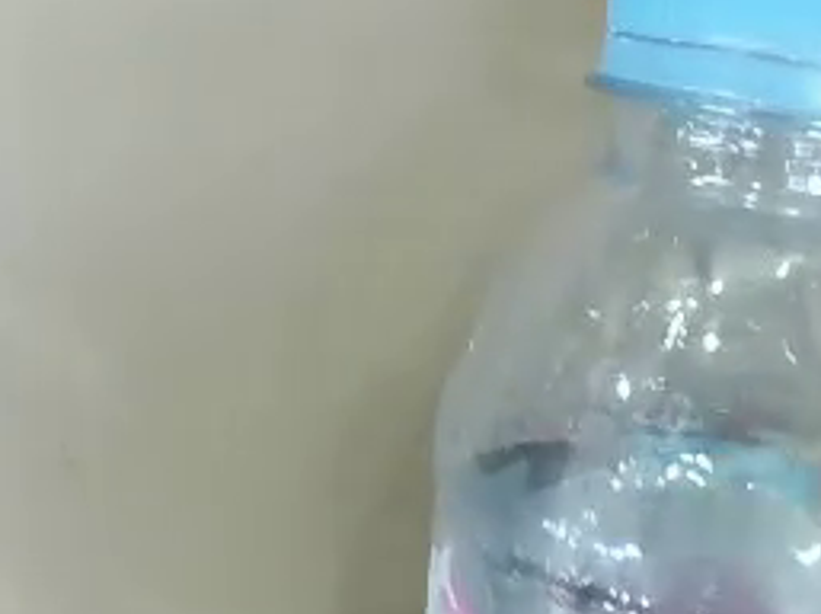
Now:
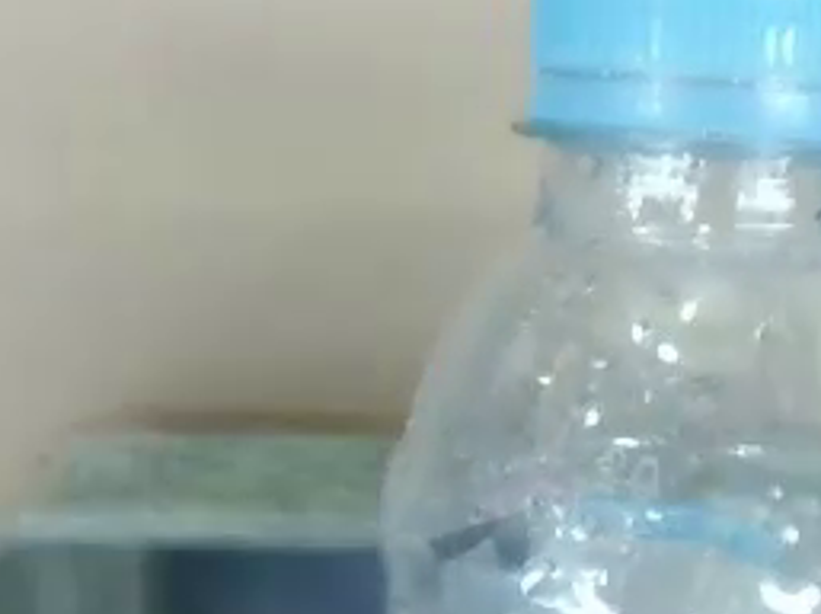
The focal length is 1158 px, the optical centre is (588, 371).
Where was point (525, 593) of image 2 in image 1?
moved
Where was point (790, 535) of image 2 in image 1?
moved
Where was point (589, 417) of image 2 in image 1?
moved
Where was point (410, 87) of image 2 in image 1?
out of view
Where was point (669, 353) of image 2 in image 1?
moved
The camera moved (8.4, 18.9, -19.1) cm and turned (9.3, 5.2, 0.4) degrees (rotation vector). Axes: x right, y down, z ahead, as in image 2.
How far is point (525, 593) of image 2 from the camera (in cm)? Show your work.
Same point in image 1: it moved, so can't triangulate
Estimated depth ~ 9.2 cm
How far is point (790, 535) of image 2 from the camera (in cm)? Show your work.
Same point in image 1: it moved, so can't triangulate
Estimated depth ~ 9.1 cm
